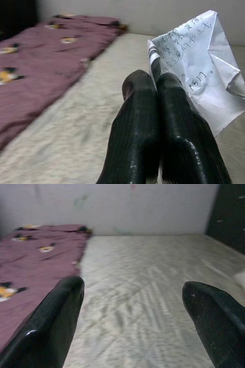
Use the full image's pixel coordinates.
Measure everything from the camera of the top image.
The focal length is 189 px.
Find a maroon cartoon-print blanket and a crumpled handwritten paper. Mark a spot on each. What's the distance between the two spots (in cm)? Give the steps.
Maroon cartoon-print blanket: at (32, 62), depth: about 90.0 cm
Crumpled handwritten paper: at (200, 67), depth: about 12.5 cm
Gap across the image: about 54.6 cm
Depth gap = 90.0 - 12.5 = 77.5 cm
Total distance = sqrt(gap across the image^2 + depth gap^2) = sqrt(54.6^2 + 77.5^2) = 94.8 cm
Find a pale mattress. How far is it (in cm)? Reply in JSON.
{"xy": [73, 133], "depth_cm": 57.2}
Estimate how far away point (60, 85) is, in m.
0.754
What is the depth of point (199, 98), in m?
0.120
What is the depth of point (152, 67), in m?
0.104
